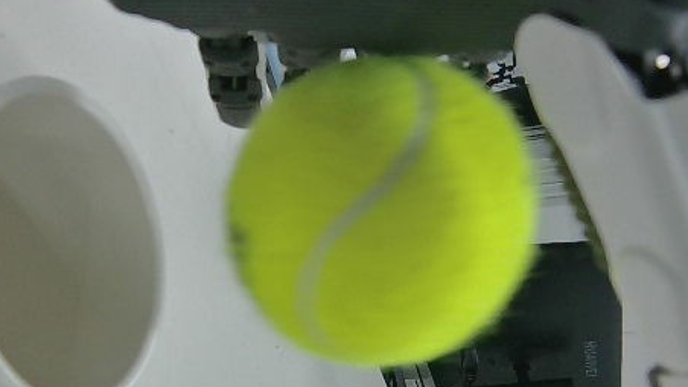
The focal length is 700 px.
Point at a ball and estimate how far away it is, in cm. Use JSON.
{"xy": [385, 209], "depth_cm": 10.7}
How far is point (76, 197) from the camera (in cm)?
24.5
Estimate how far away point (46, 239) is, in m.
0.254
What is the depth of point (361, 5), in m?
0.091
